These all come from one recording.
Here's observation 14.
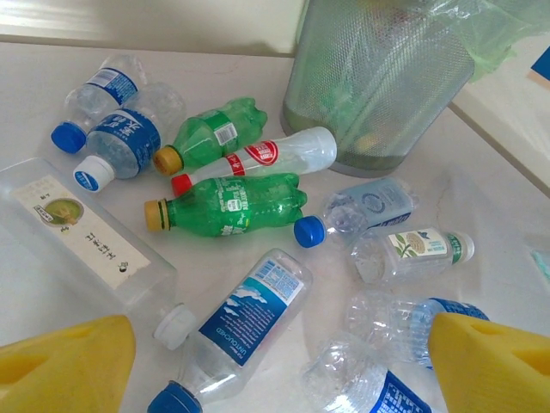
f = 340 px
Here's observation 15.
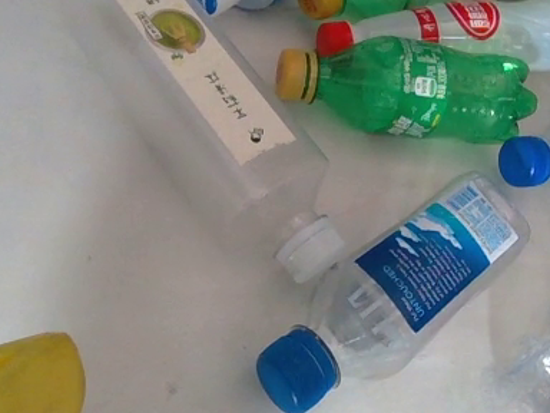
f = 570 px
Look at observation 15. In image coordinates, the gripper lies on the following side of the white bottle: left.
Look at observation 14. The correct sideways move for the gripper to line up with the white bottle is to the left.
